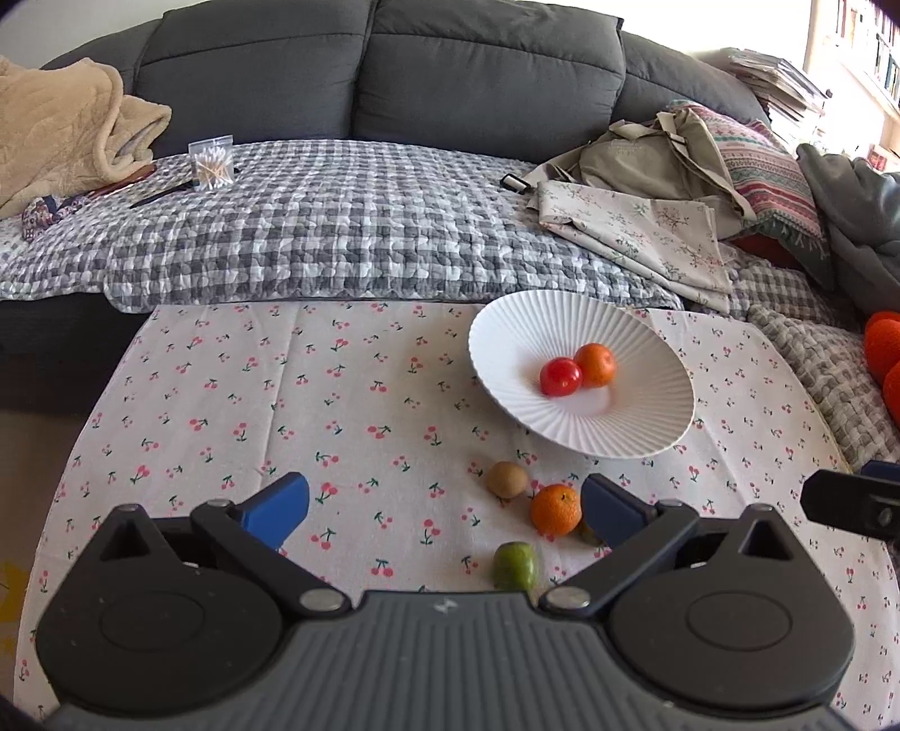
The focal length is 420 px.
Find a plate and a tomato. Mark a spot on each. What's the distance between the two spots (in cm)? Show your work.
Plate: at (635, 417), depth ≈ 34.3 cm
Tomato: at (561, 374), depth ≈ 35.2 cm
Difference across the image ≈ 7.9 cm
Depth difference = 35.2 - 34.3 = 0.9 cm
Total distance = sqrt(difference across the image^2 + depth difference^2) = sqrt(7.9^2 + 0.9^2) = 8.0 cm
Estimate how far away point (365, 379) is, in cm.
36.6
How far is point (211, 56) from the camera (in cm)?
64.5
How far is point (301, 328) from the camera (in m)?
0.406
